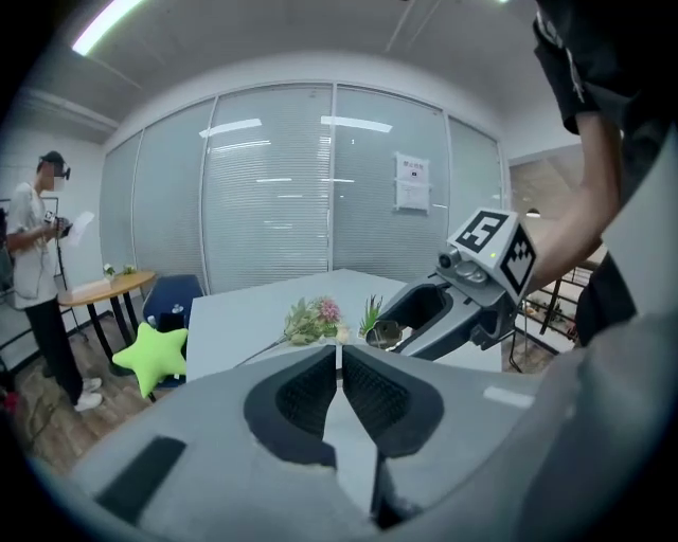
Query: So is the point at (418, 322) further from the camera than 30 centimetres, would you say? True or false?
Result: False
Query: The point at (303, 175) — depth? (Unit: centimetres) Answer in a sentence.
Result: From where the picture was taken, the point at (303, 175) is about 108.5 centimetres away.
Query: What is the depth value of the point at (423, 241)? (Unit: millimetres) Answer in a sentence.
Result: The point at (423, 241) is at a depth of 1311 millimetres.
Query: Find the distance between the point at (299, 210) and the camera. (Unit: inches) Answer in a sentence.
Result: The point at (299, 210) lies at roughly 44.8 inches from the camera.
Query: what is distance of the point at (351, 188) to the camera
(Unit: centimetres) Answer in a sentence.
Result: Looking through the camera, the point at (351, 188) is about 114.9 centimetres away.
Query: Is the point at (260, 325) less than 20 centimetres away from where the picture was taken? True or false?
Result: False
